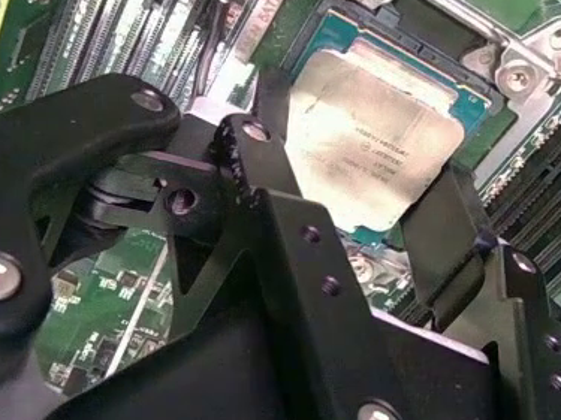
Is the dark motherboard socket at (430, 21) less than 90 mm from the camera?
no
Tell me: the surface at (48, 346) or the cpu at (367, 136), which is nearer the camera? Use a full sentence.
Measured from the camera, the closer of the surface at (48, 346) and the cpu at (367, 136) is the cpu at (367, 136).
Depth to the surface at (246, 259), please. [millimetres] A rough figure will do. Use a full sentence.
Relative to the camera, the surface at (246, 259) sits at a depth of 95 mm.
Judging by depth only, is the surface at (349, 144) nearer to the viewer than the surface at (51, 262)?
no
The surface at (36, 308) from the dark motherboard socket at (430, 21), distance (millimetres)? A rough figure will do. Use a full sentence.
From the surface at (36, 308) to the dark motherboard socket at (430, 21) it is 106 mm.
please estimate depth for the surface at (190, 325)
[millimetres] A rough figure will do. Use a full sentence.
The camera is separated from the surface at (190, 325) by 102 mm.
